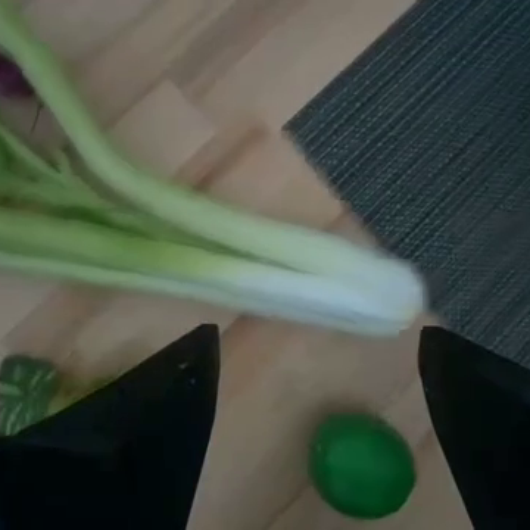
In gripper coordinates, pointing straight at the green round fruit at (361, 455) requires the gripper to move down.
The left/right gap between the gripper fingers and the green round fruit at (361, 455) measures 4.0 cm right.
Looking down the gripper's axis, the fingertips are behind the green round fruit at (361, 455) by 15.5 cm.
